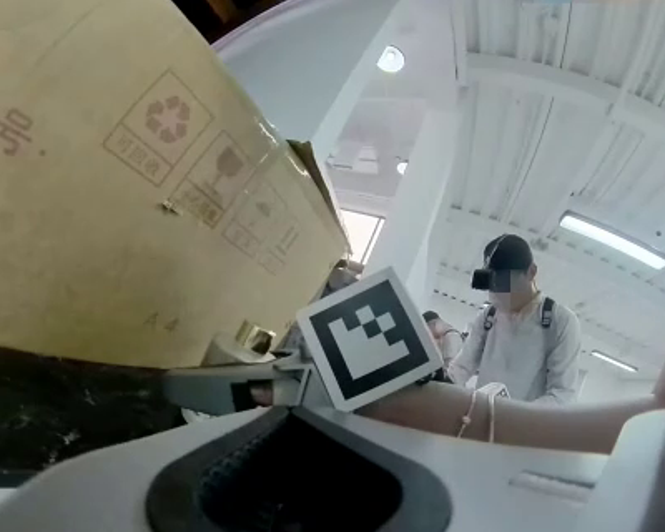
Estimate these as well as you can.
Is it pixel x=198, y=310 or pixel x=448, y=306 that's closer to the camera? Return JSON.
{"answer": "pixel x=198, y=310"}
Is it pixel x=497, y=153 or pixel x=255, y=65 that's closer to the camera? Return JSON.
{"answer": "pixel x=255, y=65"}
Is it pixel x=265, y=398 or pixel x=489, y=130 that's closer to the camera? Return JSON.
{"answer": "pixel x=265, y=398"}
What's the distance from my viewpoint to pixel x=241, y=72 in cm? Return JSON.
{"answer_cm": 105.4}
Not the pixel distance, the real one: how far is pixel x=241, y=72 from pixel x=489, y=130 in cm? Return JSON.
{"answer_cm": 197.8}
